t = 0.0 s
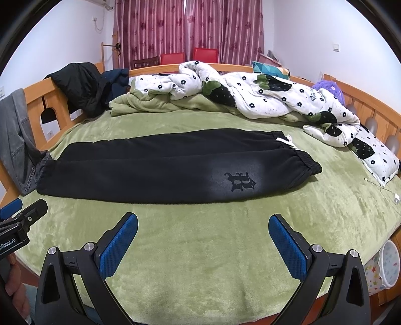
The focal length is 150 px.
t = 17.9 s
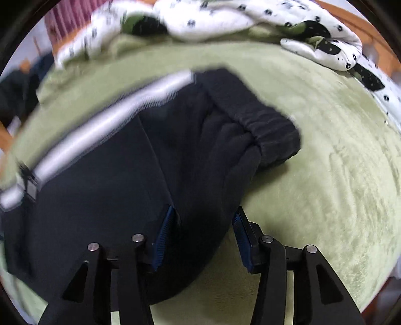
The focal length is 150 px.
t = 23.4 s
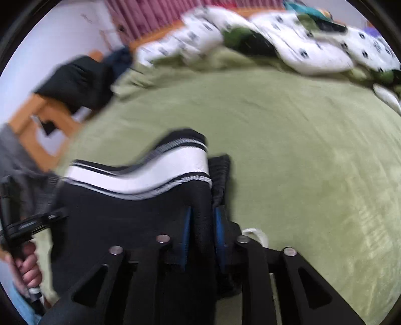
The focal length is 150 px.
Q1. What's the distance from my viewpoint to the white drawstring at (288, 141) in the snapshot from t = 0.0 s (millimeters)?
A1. 470

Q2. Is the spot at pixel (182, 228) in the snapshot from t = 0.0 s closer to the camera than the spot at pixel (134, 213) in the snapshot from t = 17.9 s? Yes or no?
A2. no

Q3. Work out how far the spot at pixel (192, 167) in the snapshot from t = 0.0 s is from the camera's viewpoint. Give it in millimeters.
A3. 378

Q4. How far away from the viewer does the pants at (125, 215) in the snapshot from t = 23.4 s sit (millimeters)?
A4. 147

